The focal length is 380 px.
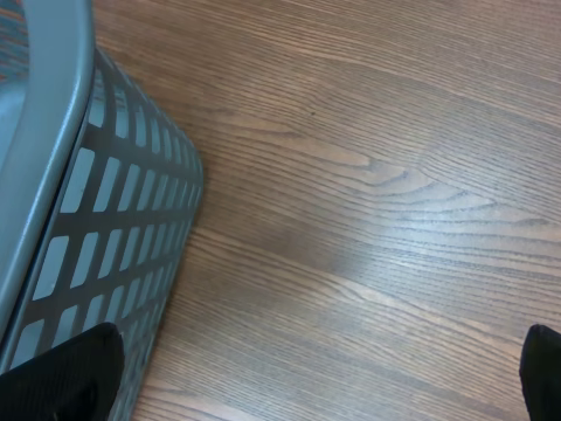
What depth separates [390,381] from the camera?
369 mm

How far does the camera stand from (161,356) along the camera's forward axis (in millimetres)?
403

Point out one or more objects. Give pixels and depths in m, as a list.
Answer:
- basket [82, 198]: 0.173 m

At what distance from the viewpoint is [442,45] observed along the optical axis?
1.220 feet

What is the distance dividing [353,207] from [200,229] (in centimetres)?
15.8

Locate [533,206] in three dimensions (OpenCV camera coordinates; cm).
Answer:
(25.3, -0.4, 35.4)

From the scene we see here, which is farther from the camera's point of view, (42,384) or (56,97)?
(56,97)

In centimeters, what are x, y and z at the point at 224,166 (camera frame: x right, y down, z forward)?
(-5.6, -4.5, 39.9)

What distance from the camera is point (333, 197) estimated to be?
1.255 feet

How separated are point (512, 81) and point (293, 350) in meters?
0.351

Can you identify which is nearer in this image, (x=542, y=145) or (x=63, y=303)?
(x=63, y=303)

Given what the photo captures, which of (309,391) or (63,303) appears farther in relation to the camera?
(309,391)

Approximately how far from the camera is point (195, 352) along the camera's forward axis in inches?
15.65

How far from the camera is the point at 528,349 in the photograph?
3.29 inches

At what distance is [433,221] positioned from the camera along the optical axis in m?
0.368

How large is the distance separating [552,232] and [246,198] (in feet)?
1.017

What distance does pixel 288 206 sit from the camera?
15.30 inches

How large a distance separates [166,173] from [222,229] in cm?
14.2
